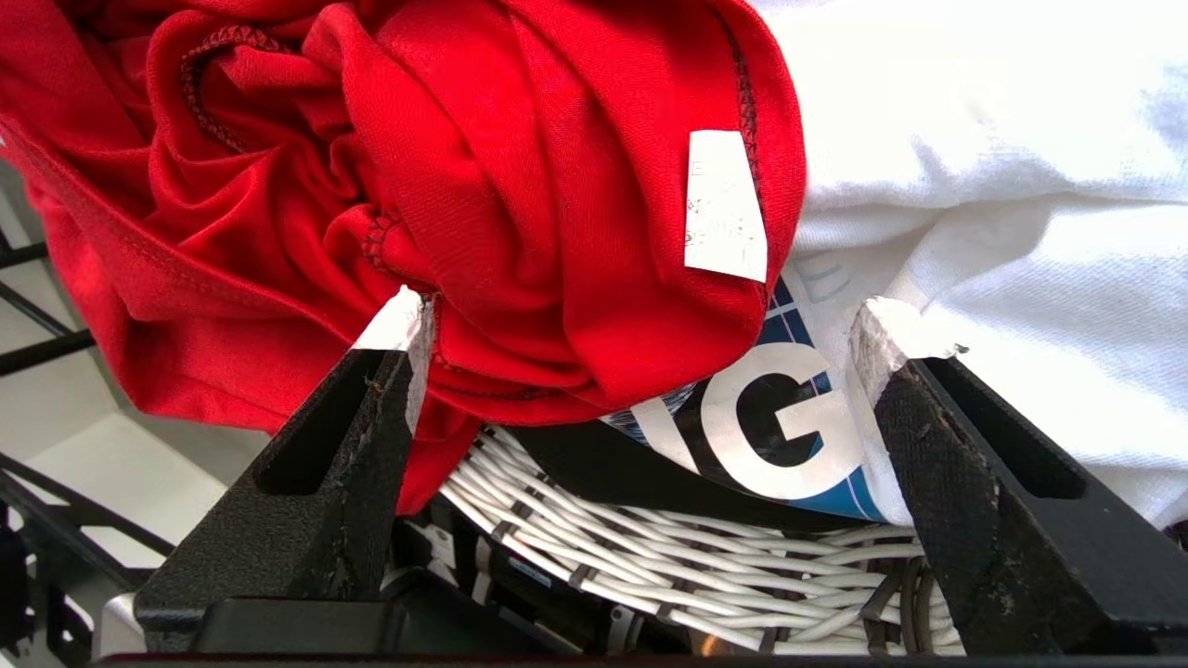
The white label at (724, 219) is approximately 0.6 inches in width.
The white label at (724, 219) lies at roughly 4.7 inches from the camera.
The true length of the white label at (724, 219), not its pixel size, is 1.1 inches.
